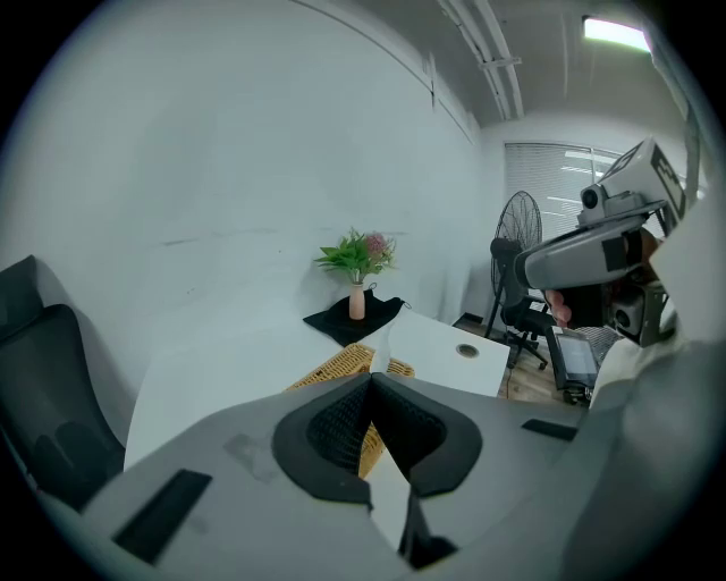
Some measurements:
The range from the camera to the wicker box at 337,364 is 26 centimetres.
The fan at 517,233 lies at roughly 84 centimetres from the camera.
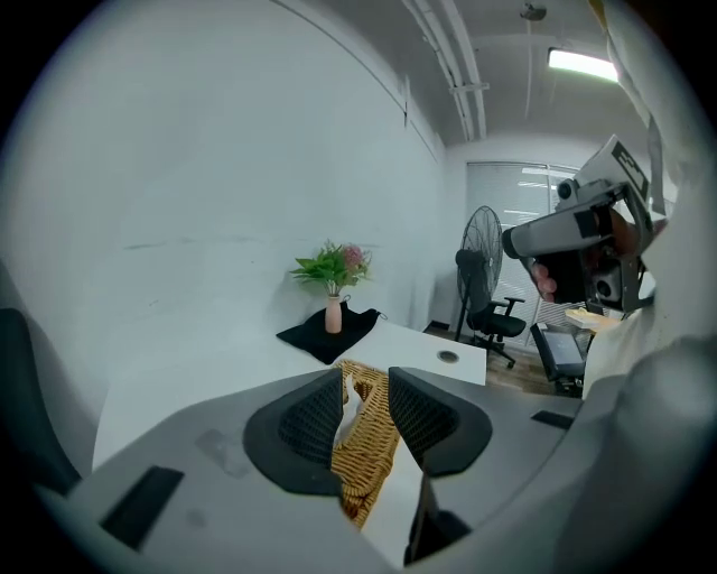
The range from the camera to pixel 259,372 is 34 centimetres.
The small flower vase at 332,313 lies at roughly 56 centimetres from the camera.
